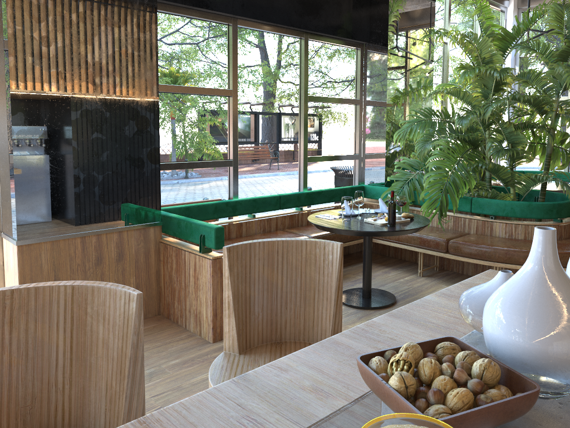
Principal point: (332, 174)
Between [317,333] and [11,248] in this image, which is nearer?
[317,333]

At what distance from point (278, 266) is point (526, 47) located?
443 centimetres

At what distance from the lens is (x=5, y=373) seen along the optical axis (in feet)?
4.33

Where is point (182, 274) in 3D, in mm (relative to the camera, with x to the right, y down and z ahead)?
(-1155, 771, 3814)

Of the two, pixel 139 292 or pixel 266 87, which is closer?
pixel 139 292

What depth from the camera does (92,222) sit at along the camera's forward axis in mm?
3658

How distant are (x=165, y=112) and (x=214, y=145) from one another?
0.59m

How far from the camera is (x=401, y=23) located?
6180 millimetres

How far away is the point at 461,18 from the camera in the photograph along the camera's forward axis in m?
8.03

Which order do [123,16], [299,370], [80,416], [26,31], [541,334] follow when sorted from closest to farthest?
[541,334] < [299,370] < [80,416] < [26,31] < [123,16]

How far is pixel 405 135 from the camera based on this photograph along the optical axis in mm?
5906

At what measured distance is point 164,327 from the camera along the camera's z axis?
12.6 feet

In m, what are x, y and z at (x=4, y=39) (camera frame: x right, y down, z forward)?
(-2.16, -0.89, 3.25)

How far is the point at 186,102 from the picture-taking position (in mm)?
4621

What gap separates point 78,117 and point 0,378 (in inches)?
102

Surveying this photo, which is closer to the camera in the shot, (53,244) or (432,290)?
(53,244)

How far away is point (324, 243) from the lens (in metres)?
1.94

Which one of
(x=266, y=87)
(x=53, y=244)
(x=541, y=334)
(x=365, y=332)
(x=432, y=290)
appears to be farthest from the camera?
(x=266, y=87)

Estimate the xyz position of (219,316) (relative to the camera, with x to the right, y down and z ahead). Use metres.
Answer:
(-0.82, 1.03, 3.59)

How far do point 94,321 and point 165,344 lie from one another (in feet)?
7.83

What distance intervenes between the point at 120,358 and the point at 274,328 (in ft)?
2.34

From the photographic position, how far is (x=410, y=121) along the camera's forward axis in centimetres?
597

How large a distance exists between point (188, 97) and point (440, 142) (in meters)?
2.68
